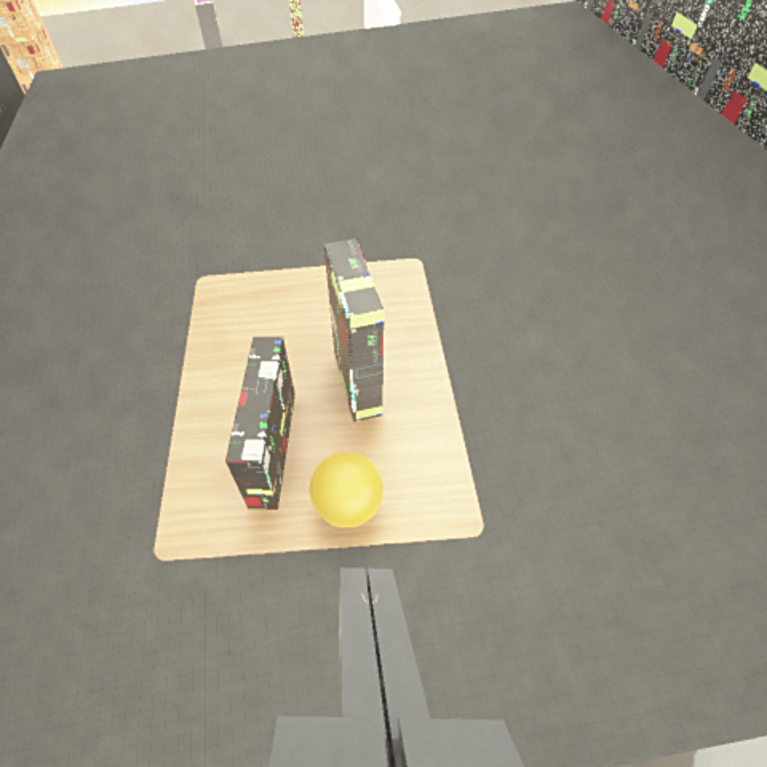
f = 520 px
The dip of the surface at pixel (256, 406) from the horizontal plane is 0°.
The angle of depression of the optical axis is 53°.
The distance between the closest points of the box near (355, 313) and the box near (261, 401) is 5 cm.
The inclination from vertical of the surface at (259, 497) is 0°.
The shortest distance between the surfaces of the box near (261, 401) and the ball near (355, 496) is 3 cm.
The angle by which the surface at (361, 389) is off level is 90°.
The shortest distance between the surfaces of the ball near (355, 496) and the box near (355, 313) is 5 cm.
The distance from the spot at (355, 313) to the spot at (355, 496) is 13 cm.
